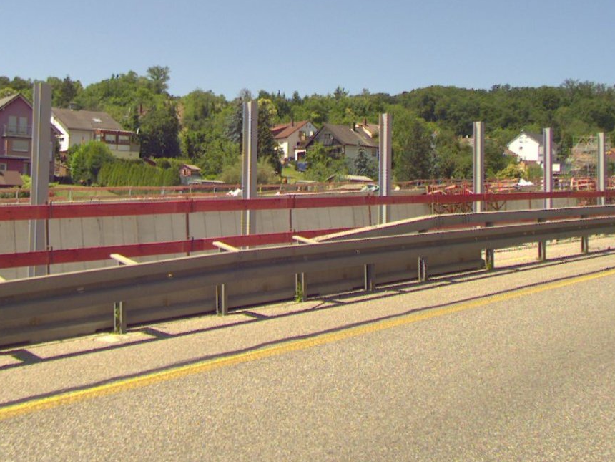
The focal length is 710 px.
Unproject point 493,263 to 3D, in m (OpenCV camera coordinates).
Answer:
(2.89, 0.47, 12.22)

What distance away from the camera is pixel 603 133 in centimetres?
3034

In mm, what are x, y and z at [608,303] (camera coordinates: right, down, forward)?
(3360, 761, 8996)

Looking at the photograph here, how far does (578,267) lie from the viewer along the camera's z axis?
1234 centimetres

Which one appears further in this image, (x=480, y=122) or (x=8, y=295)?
(x=8, y=295)

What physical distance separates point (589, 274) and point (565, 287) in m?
1.61

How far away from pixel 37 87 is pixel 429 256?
22.0 feet

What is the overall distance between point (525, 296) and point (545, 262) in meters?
4.17

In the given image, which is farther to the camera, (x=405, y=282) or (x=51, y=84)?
(x=51, y=84)

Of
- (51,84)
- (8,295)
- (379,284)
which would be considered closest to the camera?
(379,284)

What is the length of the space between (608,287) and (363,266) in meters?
3.18

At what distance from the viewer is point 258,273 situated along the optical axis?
744 cm

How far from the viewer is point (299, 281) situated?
28.6 feet

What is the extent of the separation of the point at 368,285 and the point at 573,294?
2.43 m

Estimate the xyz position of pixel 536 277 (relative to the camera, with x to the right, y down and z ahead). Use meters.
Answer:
(3.18, 0.60, 11.00)

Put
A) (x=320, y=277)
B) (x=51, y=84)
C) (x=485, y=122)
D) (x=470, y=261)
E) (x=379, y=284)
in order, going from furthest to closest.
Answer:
1. (x=485, y=122)
2. (x=470, y=261)
3. (x=51, y=84)
4. (x=379, y=284)
5. (x=320, y=277)

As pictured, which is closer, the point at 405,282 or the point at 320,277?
the point at 320,277

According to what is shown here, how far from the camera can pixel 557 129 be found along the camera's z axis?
26521mm

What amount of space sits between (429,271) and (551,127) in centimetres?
1771

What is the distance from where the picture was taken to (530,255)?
14.1 m

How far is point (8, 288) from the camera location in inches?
1269

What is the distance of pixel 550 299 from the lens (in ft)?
30.3

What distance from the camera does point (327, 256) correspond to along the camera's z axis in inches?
332
